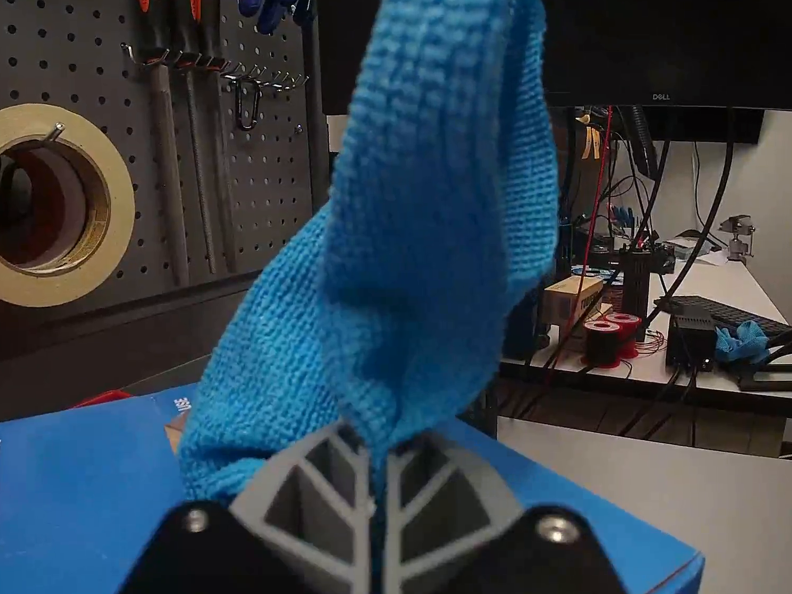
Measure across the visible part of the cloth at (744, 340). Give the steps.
Actual span ≈ 7.7 cm
Edges: (716, 343), (767, 338)
Span in the image = √((767 − 716)² + (343 − 338)²) = 51 px
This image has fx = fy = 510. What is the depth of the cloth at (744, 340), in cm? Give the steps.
Depth = focal length × actual span / span in the image = 510 × 7.7 / 51 = 77.0 cm
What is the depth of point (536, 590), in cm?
6.5
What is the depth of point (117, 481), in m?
0.14
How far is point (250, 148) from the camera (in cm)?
57.3
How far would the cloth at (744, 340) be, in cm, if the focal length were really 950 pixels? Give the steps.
Depth = focal length × actual span / span in the image = 950 × 7.7 / 51 = 143.4 cm
